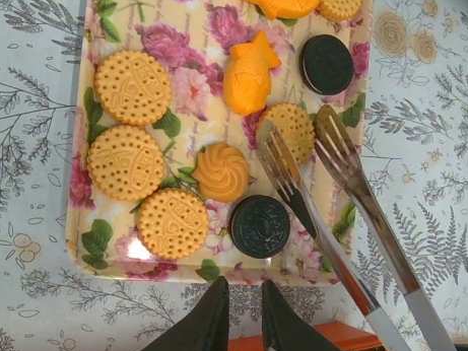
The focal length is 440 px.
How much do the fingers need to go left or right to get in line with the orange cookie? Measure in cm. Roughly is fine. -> right by 3
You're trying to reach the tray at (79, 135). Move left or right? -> left
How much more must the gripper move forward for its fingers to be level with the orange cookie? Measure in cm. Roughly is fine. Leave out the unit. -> 19
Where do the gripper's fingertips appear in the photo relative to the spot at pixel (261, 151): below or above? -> below
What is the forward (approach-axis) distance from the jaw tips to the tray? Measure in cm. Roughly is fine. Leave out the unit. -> 13
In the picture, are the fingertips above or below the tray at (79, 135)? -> below
